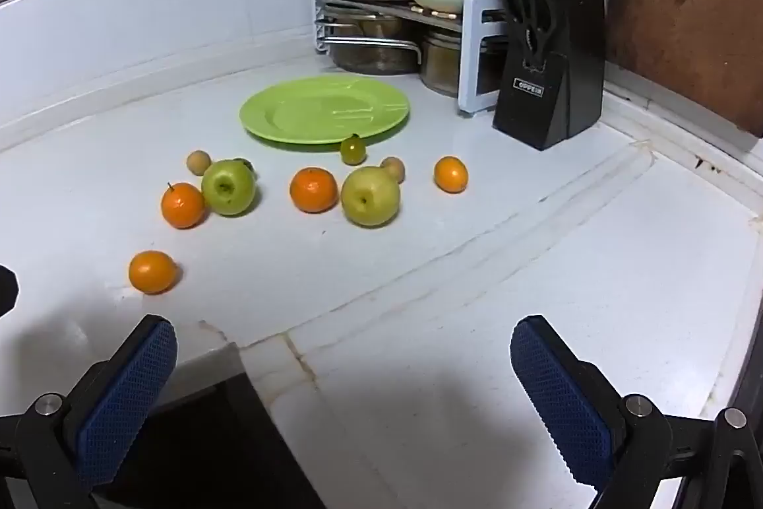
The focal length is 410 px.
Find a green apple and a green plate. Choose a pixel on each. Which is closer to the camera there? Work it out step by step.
Green apple: pixel (369, 190), depth ~ 32.6 cm
Green plate: pixel (322, 109), depth ~ 55.1 cm
Comparison: 32.6 < 55.1
Closer: green apple
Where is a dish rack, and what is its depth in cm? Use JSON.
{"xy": [483, 17], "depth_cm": 46.2}
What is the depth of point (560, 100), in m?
0.41
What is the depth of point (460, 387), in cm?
22.0
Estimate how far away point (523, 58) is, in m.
0.43
